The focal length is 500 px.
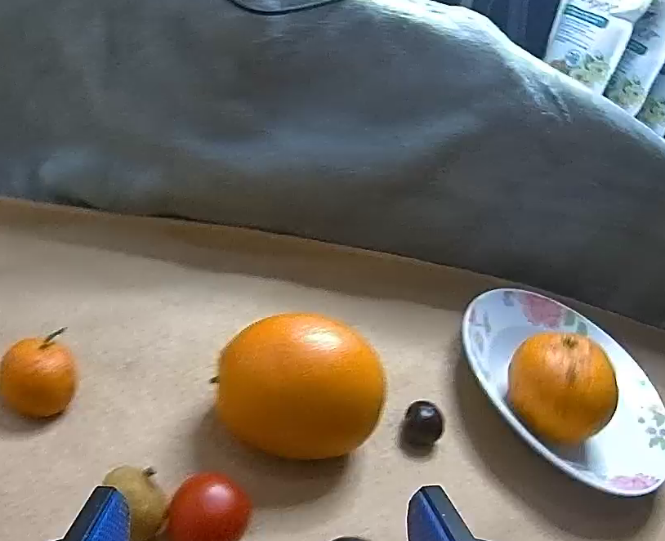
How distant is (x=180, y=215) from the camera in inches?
12.49

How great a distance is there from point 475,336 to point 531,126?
14.7cm

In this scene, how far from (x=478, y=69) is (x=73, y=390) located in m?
0.295

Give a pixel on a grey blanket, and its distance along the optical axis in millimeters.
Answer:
(279, 107), 289 millimeters

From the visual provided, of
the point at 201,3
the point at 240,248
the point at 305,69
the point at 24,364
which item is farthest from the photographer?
the point at 240,248

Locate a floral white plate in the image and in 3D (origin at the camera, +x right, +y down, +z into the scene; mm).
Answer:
(643, 450), at (216, 109, 280)

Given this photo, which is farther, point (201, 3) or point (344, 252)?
point (344, 252)

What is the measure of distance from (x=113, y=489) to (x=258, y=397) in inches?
3.86

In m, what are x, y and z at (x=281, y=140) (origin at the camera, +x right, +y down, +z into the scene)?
(-0.029, -0.078, 0.295)

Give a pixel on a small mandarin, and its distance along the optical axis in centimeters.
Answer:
(36, 377), 17.9 centimeters

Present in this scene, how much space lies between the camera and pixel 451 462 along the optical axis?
0.244 meters

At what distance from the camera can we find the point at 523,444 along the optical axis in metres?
0.271

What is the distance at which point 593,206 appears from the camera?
0.364 m

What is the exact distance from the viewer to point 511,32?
38.5 centimetres

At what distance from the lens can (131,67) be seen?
26.5 cm

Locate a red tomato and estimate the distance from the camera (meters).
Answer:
(207, 513), 0.159 meters

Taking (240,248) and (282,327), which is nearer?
(282,327)

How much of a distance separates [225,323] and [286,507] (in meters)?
0.114

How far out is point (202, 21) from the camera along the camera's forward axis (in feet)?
0.843

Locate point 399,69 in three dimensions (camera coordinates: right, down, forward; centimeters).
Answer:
(4.3, -12.5, 29.3)

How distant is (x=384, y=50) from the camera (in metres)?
0.287
